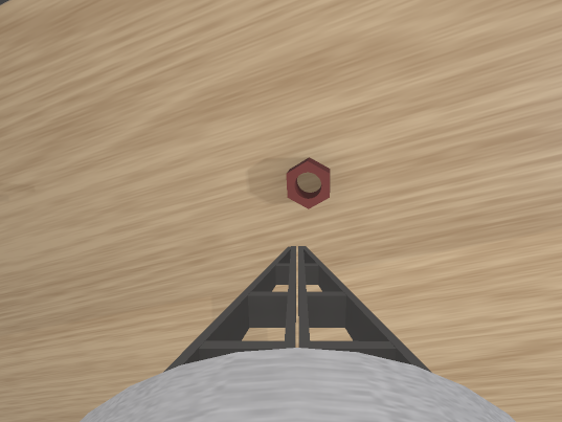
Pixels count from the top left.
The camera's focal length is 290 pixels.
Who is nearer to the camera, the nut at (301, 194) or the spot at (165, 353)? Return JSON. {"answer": "nut at (301, 194)"}
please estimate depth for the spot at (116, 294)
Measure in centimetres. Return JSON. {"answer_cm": 36.9}
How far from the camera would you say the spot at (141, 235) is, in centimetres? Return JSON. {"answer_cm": 33.2}
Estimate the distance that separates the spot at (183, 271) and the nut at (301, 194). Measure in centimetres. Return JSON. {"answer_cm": 17.1}
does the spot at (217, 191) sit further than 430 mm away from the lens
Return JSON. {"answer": false}
